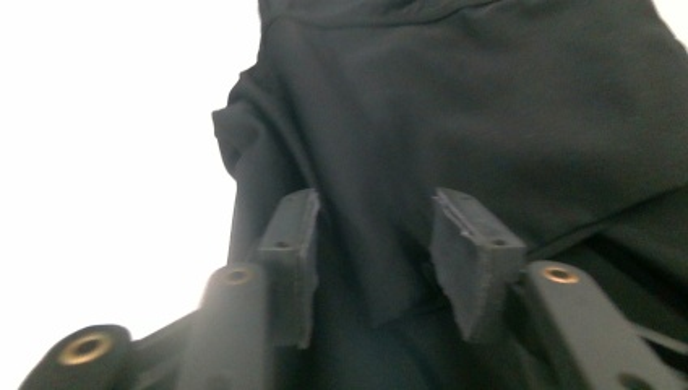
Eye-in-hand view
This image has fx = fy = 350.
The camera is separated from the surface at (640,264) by 0.115 m.
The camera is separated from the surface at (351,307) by 0.115 m.
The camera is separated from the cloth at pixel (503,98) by 0.167 m.
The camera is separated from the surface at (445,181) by 0.143 m.
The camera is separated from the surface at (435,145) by 0.156 m.
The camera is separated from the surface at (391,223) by 0.134 m.
